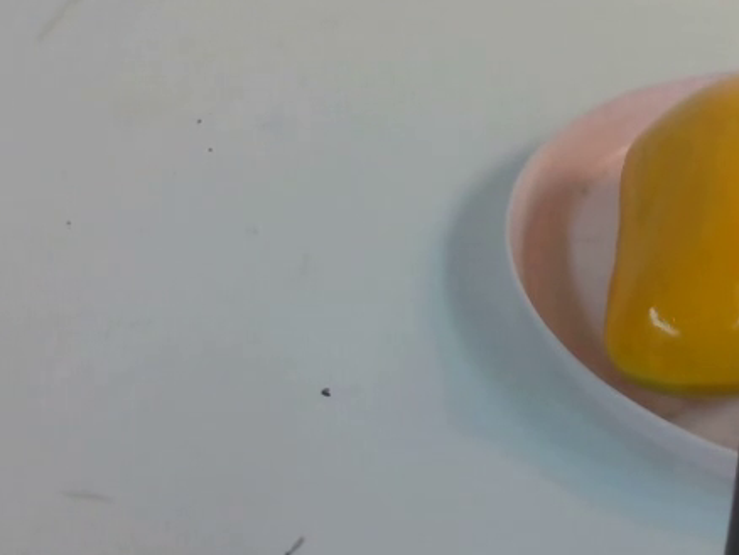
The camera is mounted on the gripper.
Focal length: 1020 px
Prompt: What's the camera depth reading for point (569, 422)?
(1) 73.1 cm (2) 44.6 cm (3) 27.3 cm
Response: 3

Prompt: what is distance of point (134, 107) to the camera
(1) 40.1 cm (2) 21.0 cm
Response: 1

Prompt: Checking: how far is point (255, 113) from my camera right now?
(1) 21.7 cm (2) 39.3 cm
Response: 2

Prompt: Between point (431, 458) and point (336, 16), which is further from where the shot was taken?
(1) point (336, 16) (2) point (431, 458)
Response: 1

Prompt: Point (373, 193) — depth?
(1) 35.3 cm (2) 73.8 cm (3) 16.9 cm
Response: 1

